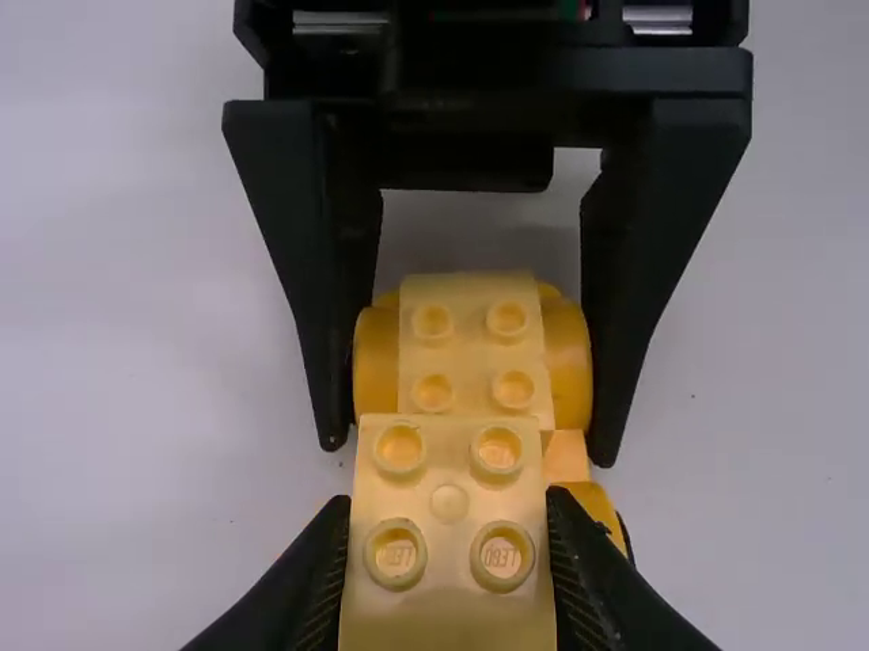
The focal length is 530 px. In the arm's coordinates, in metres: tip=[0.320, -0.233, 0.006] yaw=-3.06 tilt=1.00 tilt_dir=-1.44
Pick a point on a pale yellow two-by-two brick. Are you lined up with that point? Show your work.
Pale yellow two-by-two brick: pixel (448, 490)
Going straight down, the gripper lands at: (448, 522)
Gap right in the image ≈ 0.000 m
Gap up in the image ≈ 0.004 m
Image right, in the arm's axes = (cos(yaw), sin(yaw)) = (cos(-3.06), sin(-3.06)) = (-0.997, -0.082)
Image up, in the arm's axes = (-sin(yaw), cos(yaw)) = (0.082, -0.997)
Move = gap right × image right + gap up × image up = 0.000 × (-0.997, -0.082) + 0.004 × (0.082, -0.997) = (0.000, -0.004) m
Target = tip + move = (0.320, -0.233) + (0.000, -0.004) = (0.320, -0.237) m
Length of the move = √(0.000² + (-0.004)²) = 0.004 m
Lined up (within 0.02 m)? 0.004 < 0.02, so yes
